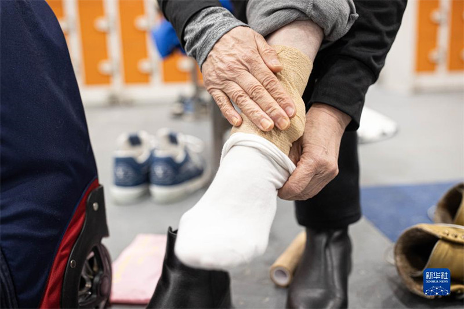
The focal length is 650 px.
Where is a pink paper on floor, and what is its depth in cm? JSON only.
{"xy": [138, 269], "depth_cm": 141.4}
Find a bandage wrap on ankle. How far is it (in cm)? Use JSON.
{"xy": [295, 91], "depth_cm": 98.0}
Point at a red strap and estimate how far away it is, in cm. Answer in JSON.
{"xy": [64, 253], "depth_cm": 102.4}
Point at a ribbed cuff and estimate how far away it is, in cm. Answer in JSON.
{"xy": [207, 31], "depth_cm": 102.4}
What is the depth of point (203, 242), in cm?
83.0
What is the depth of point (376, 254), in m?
1.477
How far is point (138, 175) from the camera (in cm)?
192.1
